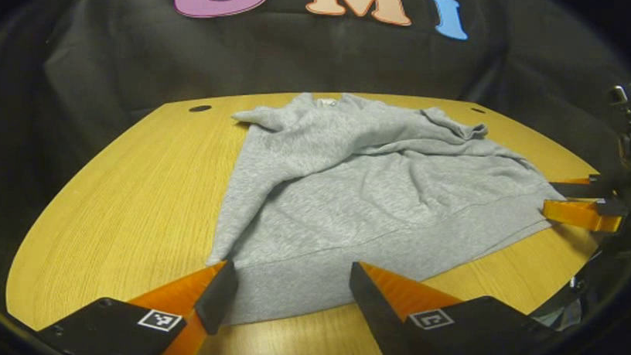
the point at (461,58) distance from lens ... 69cm
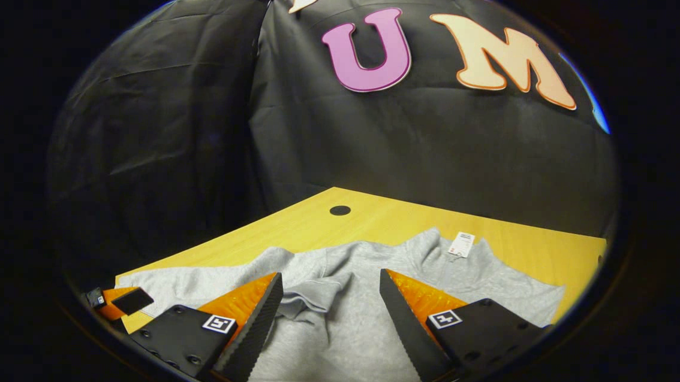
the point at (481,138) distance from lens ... 35cm
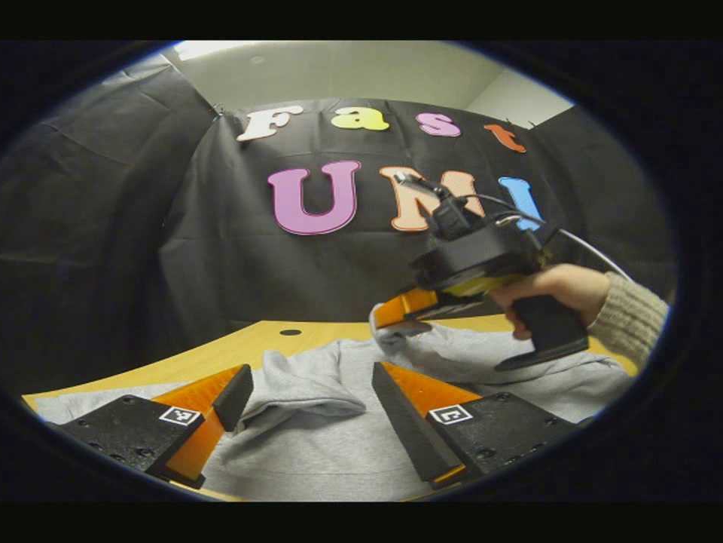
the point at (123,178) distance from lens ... 38cm
